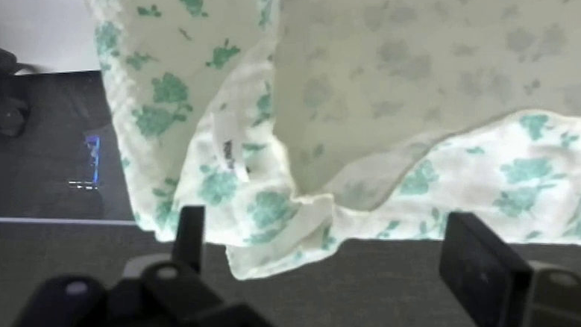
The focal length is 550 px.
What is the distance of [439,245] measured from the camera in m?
0.622

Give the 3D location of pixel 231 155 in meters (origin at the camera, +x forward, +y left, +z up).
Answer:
(0.176, 0.019, 0.003)

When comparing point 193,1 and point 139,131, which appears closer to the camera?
point 139,131

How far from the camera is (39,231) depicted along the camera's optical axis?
599 mm

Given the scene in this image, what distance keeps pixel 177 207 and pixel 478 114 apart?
0.431 ft

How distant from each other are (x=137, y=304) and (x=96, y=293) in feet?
0.033

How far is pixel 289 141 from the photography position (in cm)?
19.9

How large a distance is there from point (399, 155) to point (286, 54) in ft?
0.199

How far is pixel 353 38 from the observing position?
238 mm

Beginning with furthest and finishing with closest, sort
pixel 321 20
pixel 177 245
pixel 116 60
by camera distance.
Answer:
pixel 321 20 → pixel 116 60 → pixel 177 245

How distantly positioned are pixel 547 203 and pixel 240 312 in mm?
152

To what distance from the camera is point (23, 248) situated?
1.924 feet

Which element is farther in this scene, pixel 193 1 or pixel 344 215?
pixel 193 1

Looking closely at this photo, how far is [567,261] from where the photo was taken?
66.1cm

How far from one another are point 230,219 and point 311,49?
0.262ft

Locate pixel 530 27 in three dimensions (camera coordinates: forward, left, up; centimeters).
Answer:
(26.2, -10.7, 6.1)

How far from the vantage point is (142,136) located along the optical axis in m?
0.191

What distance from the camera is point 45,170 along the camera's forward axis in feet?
2.180

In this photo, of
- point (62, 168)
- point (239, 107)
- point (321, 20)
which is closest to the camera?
point (239, 107)

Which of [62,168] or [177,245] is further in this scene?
[62,168]

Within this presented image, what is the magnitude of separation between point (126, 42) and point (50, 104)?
1.892 ft

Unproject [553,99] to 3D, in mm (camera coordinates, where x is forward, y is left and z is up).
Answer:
(249, -111, 27)

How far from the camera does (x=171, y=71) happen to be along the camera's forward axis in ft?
0.662
